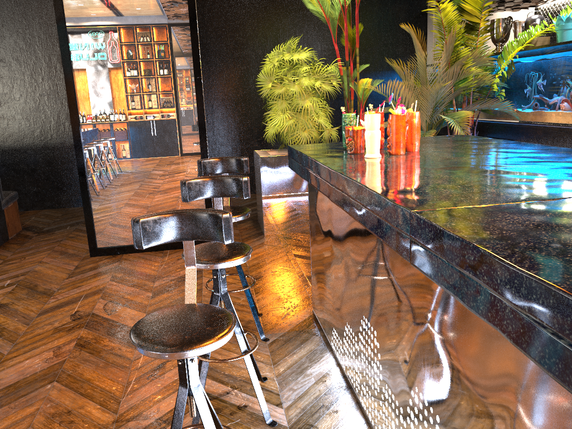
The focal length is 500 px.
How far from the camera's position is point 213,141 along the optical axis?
301 inches

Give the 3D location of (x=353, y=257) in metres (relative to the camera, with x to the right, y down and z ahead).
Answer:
(0.31, 0.20, 2.27)

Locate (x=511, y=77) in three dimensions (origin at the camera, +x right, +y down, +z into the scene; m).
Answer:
(2.60, -1.58, 5.72)

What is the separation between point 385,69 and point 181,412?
715cm

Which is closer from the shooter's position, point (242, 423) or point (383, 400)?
point (383, 400)

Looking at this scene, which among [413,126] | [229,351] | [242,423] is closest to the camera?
[242,423]

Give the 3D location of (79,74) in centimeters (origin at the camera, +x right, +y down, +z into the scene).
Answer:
(-193, -130, 462)

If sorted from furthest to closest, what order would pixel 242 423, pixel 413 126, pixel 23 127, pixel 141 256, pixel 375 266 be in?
pixel 23 127 → pixel 141 256 → pixel 413 126 → pixel 242 423 → pixel 375 266

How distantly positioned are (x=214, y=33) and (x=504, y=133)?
4.28 meters

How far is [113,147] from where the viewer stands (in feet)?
15.8

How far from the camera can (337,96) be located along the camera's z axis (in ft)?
25.5

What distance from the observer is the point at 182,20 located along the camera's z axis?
4652 millimetres

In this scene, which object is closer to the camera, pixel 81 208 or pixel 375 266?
pixel 375 266

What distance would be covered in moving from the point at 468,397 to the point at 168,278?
131 inches

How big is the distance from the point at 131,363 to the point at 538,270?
2.57 meters

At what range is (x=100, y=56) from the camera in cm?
461

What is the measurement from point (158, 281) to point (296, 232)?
181 centimetres

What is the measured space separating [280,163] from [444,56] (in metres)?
2.19

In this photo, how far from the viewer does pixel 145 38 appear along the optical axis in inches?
183

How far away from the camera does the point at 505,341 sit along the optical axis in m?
1.09

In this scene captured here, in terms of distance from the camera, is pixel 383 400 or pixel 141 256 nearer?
pixel 383 400

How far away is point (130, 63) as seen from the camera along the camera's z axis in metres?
4.66

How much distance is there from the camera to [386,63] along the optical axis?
25.5 ft
